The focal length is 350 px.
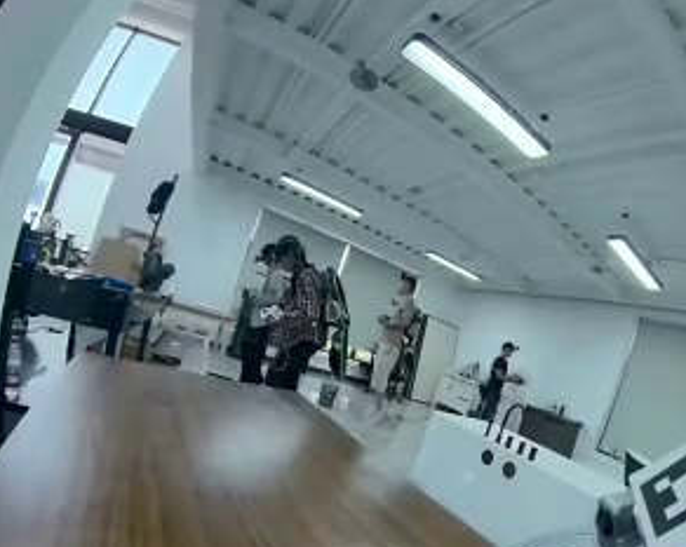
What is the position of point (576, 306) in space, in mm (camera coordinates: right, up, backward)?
(3079, -296, -4114)

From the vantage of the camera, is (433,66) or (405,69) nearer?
(433,66)

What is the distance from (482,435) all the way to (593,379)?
8.917ft

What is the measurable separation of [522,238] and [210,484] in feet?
15.093

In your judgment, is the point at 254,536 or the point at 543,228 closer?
the point at 254,536

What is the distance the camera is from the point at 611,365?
3.529 metres

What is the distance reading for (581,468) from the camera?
5.638 ft

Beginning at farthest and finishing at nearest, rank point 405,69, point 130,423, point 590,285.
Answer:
point 590,285 → point 405,69 → point 130,423

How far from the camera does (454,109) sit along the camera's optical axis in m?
2.783

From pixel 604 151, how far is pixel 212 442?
10.121ft

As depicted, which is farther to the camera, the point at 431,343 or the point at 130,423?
the point at 431,343

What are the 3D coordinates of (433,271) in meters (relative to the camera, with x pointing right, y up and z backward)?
(1.207, 0.059, -4.766)

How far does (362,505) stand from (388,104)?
113.70 inches

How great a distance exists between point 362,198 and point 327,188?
0.475 m

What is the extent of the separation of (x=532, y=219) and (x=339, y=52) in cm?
228.5

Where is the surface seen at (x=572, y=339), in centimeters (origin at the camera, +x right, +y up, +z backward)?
(297.4, -73.2, -398.9)

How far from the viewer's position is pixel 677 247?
8.866ft

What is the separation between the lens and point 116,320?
4.089 ft

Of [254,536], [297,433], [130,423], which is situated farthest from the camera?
[297,433]

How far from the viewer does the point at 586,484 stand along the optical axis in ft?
4.600

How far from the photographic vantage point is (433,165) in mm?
3724

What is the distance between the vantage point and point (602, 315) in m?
3.841

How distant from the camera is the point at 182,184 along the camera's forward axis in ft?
18.549
